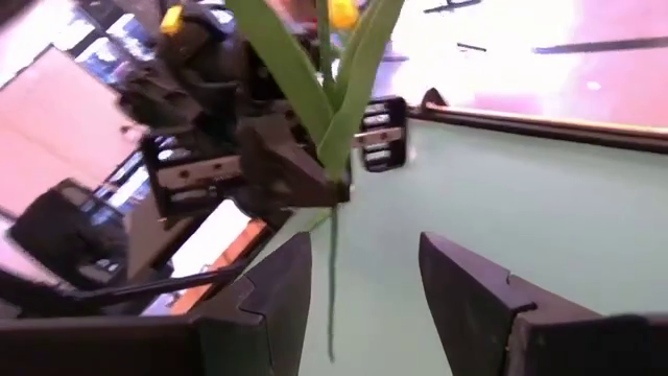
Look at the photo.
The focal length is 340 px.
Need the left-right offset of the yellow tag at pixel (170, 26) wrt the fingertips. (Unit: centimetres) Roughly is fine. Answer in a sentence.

The side-to-side move that centers the gripper on the yellow tag at pixel (170, 26) is 13 cm to the left.

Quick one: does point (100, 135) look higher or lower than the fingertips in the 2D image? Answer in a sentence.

Point (100, 135) is higher in the 2D image.

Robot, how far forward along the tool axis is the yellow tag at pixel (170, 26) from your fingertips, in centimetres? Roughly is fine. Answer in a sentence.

Moving straight along its axis, the tool tip reaches the level of the yellow tag at pixel (170, 26) after 17 cm.

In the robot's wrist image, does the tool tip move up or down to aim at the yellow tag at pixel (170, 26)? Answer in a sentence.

Going by the hand-eye camera, the hand must shift toward the yellow tag at pixel (170, 26) up.

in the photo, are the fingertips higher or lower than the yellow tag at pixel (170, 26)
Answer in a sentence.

In the photo, the fingertips appear lower than the yellow tag at pixel (170, 26).

